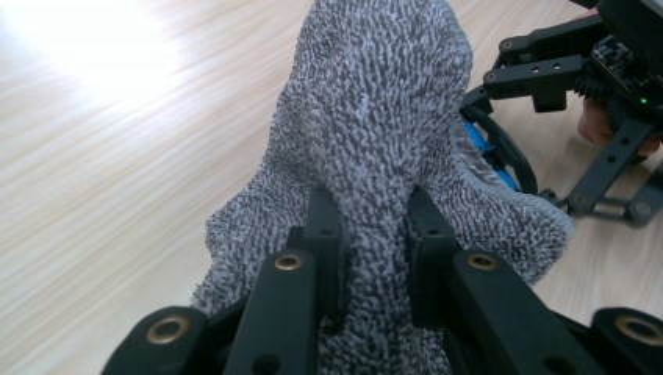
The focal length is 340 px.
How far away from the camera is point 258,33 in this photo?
273 millimetres

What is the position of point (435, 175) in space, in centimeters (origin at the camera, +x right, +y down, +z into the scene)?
(3.1, -0.4, 10.2)

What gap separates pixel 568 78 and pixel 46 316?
28.5cm

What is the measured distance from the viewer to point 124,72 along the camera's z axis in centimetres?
23.1

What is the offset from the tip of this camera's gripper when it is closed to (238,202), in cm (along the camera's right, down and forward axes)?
(-4.1, -0.3, 0.1)

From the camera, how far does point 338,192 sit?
8.7 centimetres

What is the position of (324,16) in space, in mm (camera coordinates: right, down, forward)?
(-2, -51, 101)

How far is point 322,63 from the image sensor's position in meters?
0.098

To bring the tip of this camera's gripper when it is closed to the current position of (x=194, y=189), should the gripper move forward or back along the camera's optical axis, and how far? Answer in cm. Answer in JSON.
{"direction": "forward", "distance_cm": 7.7}

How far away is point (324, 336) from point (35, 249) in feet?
0.533

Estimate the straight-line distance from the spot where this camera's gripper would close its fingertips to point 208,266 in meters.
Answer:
0.094

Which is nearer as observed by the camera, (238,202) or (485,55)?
(238,202)

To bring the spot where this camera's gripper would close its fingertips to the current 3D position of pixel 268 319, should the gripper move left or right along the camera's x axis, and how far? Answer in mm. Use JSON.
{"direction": "left", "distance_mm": 20}

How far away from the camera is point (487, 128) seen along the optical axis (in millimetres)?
213

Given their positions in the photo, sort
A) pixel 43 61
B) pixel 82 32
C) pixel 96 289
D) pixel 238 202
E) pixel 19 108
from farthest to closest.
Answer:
1. pixel 82 32
2. pixel 43 61
3. pixel 19 108
4. pixel 96 289
5. pixel 238 202

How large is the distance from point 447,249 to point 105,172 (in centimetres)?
19.2

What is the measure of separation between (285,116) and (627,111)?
171 millimetres

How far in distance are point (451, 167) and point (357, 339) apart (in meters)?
0.057

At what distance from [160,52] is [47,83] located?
0.072m

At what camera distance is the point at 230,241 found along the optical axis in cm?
10.0

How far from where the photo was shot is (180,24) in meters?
0.267

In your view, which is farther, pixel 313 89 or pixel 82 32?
pixel 82 32

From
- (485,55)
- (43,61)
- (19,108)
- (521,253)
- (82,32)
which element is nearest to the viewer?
(521,253)

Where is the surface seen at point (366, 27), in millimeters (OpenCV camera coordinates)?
(10, -45, 94)

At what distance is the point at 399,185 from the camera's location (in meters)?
0.085

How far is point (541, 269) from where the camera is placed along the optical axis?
9.4 cm
